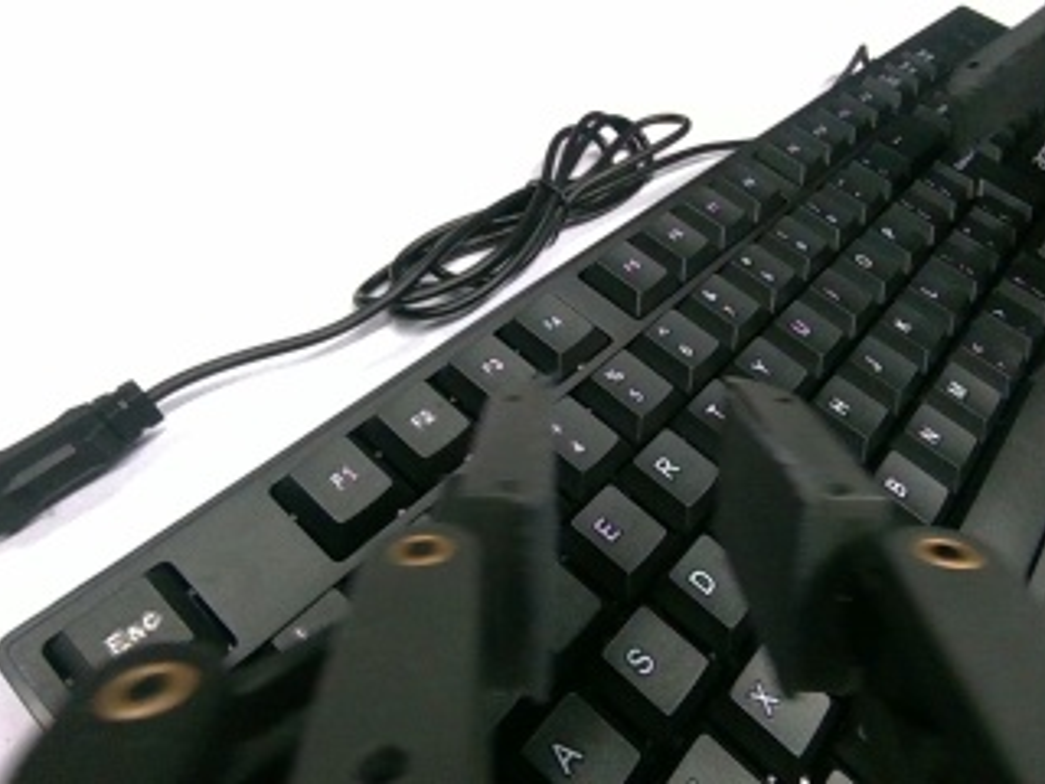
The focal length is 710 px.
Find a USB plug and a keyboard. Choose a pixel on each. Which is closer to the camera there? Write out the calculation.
USB plug: pixel (27, 475), depth ~ 12.6 cm
Keyboard: pixel (880, 269), depth ~ 18.8 cm
Depths: 12.6 < 18.8
Closer: USB plug
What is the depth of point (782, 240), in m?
0.19
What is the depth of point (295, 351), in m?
0.16
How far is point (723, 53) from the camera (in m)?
0.30
